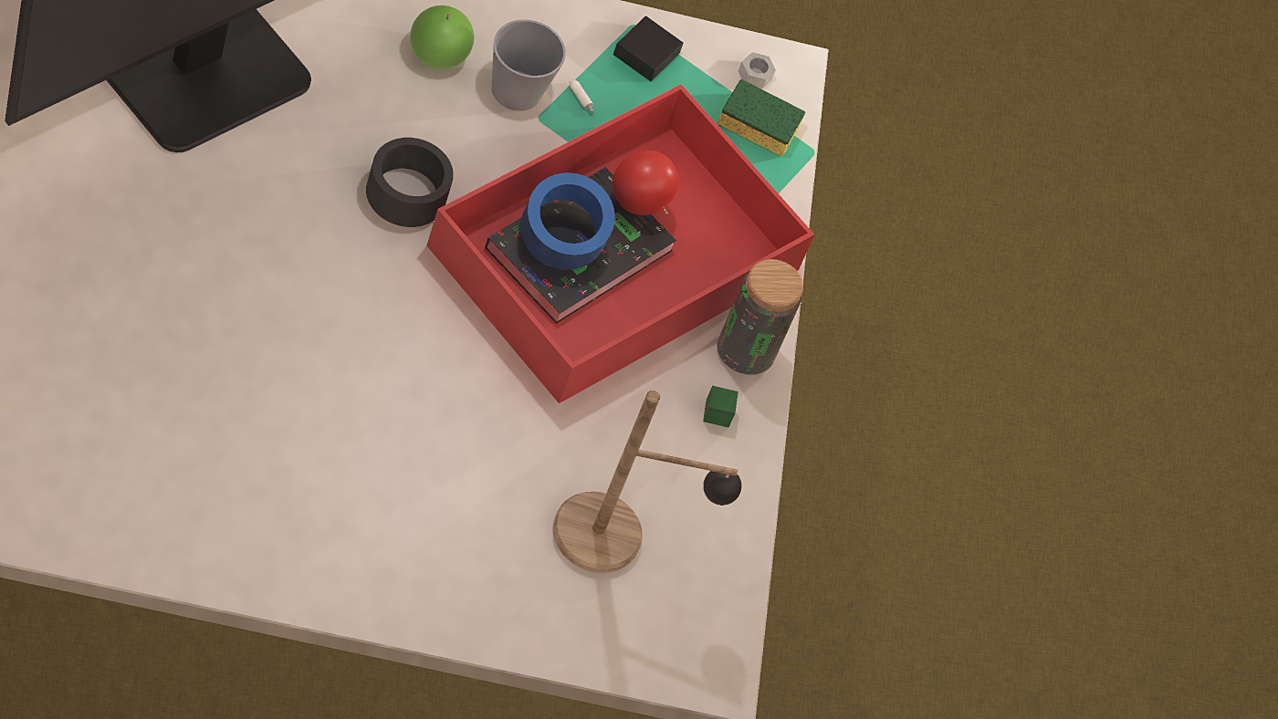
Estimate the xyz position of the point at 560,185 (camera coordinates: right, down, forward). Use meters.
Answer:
(-0.093, -0.206, 4.431)

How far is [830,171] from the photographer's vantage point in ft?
18.503

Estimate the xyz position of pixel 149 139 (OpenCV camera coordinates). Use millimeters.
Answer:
(-583, -262, 4448)

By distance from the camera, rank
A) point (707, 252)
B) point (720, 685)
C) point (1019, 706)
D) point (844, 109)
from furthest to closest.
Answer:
point (844, 109) → point (1019, 706) → point (707, 252) → point (720, 685)

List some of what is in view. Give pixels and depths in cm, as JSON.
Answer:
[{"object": "cup", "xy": [525, 63], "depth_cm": 461.6}]

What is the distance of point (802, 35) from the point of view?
577.8cm

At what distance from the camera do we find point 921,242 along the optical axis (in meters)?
5.602

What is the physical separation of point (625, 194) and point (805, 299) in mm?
1066

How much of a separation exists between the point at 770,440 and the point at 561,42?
22.25 inches

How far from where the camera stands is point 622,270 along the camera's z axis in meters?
4.463

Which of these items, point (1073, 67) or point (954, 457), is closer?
point (954, 457)

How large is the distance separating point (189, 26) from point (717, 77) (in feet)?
2.287

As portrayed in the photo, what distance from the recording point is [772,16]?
227.77 inches

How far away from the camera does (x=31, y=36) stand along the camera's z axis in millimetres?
4176

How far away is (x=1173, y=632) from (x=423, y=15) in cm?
150.0

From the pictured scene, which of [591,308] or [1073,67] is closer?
[591,308]

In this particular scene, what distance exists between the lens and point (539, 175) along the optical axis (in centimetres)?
449.4

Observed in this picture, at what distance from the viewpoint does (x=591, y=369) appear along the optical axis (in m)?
4.348
